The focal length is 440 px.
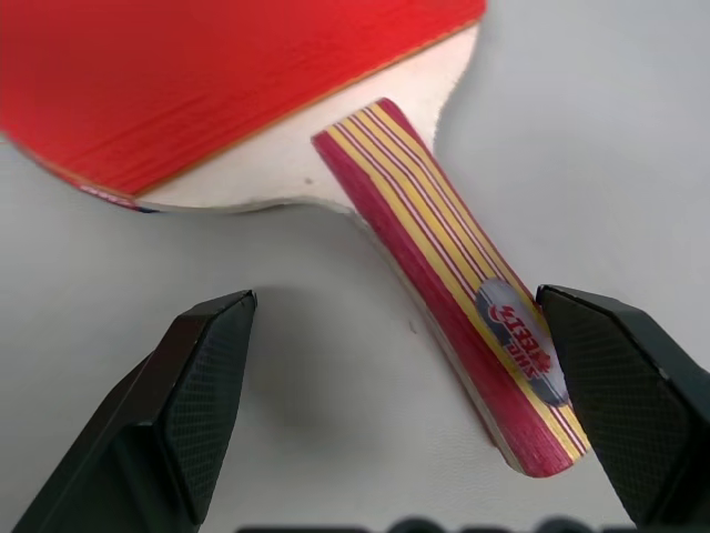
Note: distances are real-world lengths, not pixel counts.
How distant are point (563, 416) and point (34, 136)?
0.14 meters

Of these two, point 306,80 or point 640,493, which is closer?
point 640,493

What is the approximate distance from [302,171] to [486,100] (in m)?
0.08

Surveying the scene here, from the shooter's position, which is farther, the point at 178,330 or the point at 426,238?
the point at 426,238

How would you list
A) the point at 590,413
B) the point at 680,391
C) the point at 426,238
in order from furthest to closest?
1. the point at 426,238
2. the point at 590,413
3. the point at 680,391

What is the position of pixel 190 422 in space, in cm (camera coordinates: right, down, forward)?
(-2.4, 2.3, 6.6)

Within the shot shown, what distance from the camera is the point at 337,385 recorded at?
0.11 meters

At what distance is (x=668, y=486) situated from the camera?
0.204ft

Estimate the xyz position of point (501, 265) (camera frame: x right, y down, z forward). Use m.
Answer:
(0.039, 0.000, 0.113)

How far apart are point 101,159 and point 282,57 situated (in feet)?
0.17

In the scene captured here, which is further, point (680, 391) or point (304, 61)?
point (304, 61)

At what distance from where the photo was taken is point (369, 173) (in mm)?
112

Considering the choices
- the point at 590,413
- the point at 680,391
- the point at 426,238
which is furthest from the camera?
the point at 426,238

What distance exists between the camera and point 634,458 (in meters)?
0.07

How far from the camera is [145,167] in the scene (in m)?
0.10

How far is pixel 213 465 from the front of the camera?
74mm

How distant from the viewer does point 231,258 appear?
11.3 centimetres

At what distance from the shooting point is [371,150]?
0.11m

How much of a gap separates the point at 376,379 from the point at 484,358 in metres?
0.03

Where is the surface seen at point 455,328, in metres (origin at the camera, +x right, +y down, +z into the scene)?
(0.026, 0.015, 0.107)

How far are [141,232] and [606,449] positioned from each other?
11.1 centimetres

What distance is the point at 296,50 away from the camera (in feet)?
0.39

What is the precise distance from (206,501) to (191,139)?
0.08m
